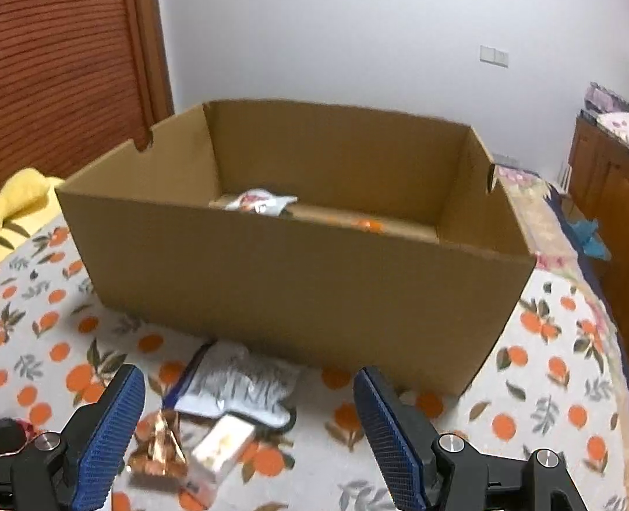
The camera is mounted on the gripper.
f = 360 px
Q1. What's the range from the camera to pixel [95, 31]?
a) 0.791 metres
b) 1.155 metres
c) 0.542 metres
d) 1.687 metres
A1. a) 0.791 metres

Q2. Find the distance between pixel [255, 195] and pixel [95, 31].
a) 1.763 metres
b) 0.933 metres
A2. b) 0.933 metres

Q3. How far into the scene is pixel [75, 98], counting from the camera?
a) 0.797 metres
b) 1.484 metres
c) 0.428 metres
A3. a) 0.797 metres

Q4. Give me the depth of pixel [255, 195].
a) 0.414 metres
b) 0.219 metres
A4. a) 0.414 metres

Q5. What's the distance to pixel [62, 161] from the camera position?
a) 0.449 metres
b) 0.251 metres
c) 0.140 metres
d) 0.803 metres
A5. d) 0.803 metres

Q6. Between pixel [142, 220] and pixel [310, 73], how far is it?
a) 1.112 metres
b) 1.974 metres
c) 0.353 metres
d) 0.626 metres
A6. b) 1.974 metres

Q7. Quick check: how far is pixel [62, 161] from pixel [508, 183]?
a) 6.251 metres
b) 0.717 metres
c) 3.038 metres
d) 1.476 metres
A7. d) 1.476 metres

